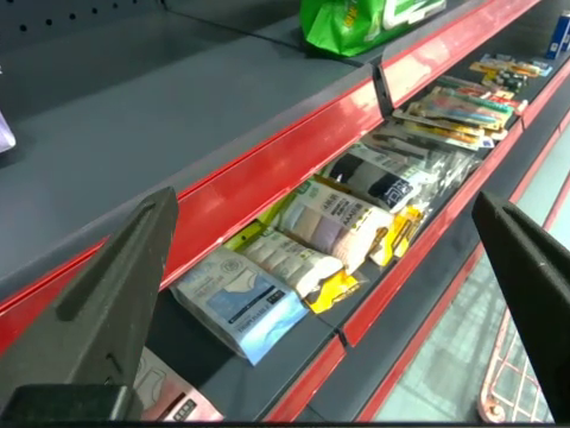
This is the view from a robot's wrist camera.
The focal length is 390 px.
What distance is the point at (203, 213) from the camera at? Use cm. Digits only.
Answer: 23.3
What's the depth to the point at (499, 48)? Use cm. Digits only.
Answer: 140.3
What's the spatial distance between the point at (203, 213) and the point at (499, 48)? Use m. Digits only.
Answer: 1.553
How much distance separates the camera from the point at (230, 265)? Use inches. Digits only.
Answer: 27.0
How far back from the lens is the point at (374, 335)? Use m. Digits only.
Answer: 1.024
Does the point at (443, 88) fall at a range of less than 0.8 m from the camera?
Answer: No
